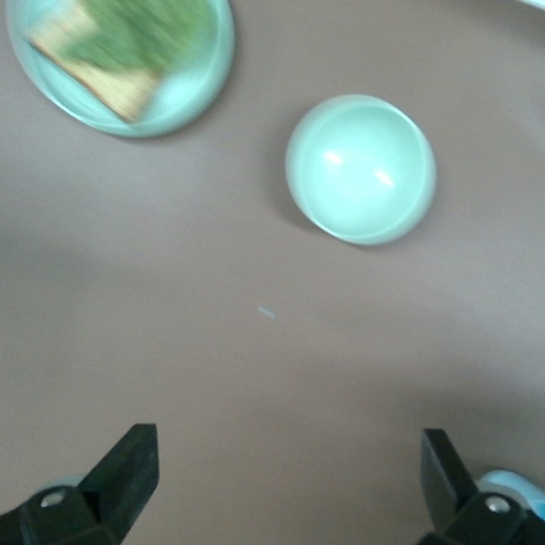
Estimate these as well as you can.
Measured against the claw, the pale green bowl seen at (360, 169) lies right.
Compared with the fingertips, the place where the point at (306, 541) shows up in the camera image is lower.
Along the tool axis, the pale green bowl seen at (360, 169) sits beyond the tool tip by 32.4cm.
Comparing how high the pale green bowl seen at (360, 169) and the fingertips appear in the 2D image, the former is higher.
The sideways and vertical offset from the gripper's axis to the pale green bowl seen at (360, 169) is 5.4cm right and 15.4cm up.
